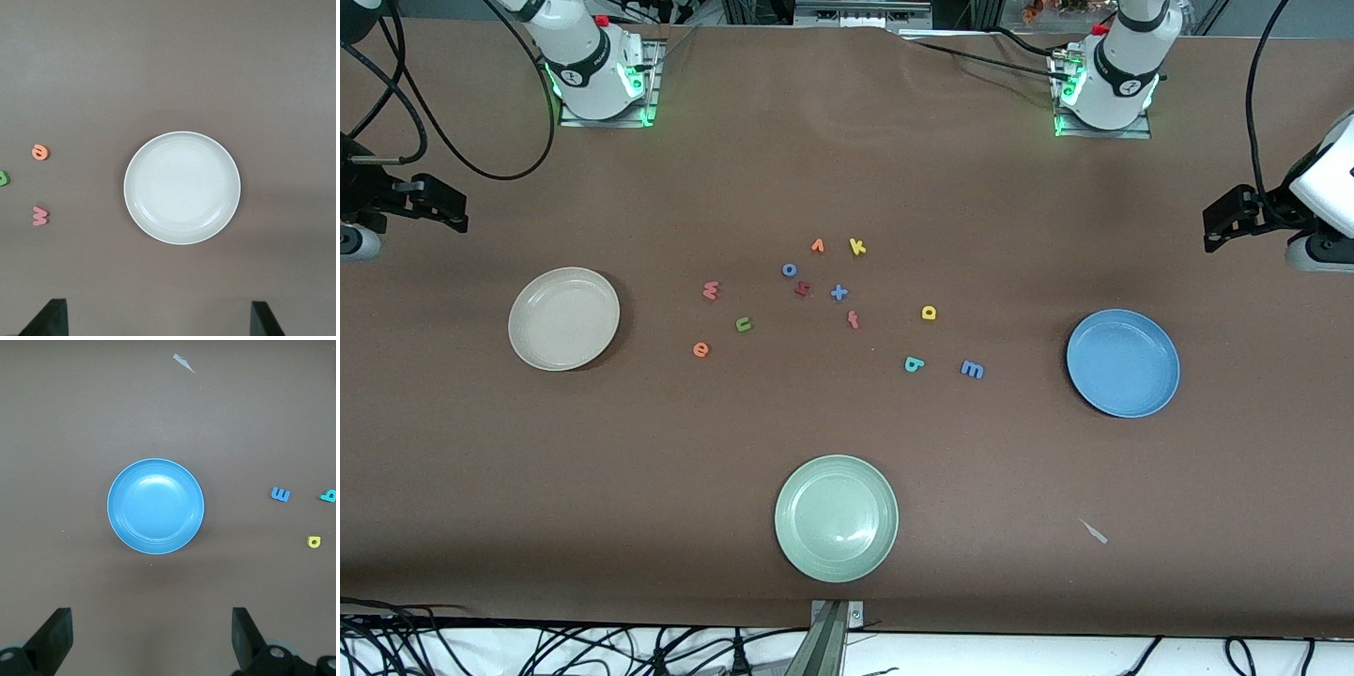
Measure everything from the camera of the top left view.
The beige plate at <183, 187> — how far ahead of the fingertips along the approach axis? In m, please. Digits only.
0.393
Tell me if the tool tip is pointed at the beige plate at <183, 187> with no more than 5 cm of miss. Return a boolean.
True
